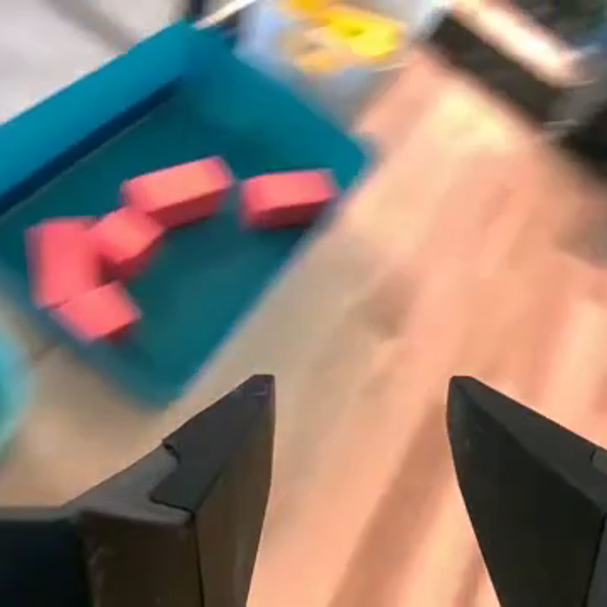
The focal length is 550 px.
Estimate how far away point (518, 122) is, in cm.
61.7
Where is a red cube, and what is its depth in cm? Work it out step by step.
Pixel: (179, 193)
Edges: (133, 208), (232, 180)
Span in the image = sqrt((232 - 133)**2 + (208 - 180)**2) = 103 px
Physical span ~ 7.2 cm
Distance = focal length * physical span / span in the image = 550 * 7.2 / 103 = 38.4 cm
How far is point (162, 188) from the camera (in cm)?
37.2
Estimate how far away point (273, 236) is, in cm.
42.4
